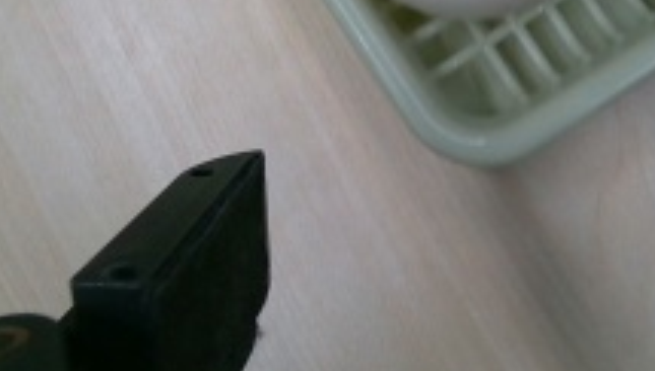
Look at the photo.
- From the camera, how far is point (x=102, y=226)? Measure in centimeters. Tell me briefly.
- The camera is separated from point (x=102, y=226) by 19.1 cm.
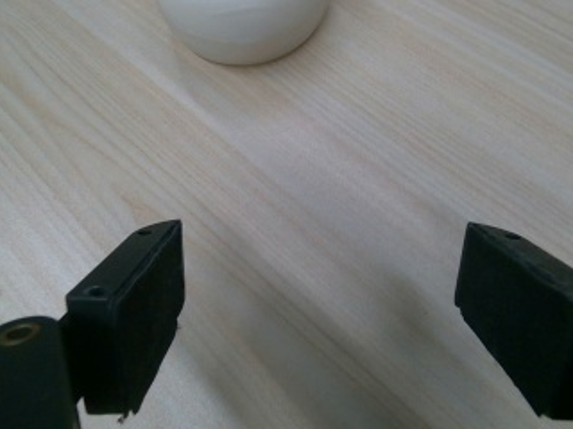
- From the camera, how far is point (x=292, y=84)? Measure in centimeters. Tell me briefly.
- The camera is separated from point (x=292, y=84) by 14.5 cm.
